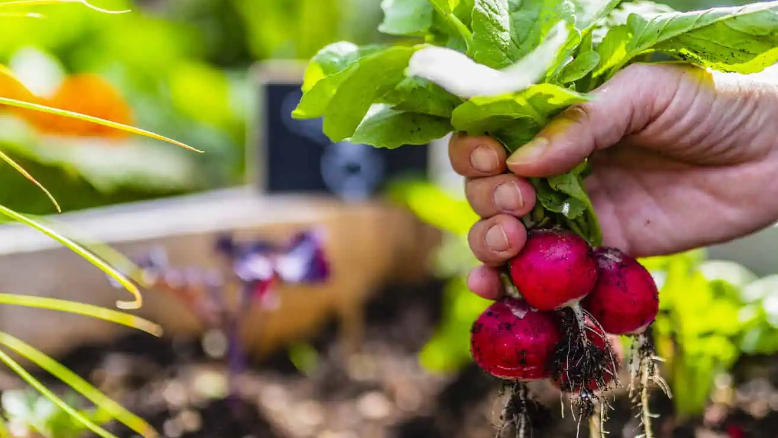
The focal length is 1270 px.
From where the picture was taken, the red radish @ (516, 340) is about 39 centimetres away.
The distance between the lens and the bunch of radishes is 40 centimetres.
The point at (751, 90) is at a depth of 41 centimetres.
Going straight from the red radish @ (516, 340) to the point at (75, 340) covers 27 centimetres.
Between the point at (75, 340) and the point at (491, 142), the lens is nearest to the point at (491, 142).
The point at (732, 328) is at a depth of 48 centimetres.
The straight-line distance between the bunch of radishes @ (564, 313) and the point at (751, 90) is 9 centimetres.
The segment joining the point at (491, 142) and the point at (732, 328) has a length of 15 centimetres.
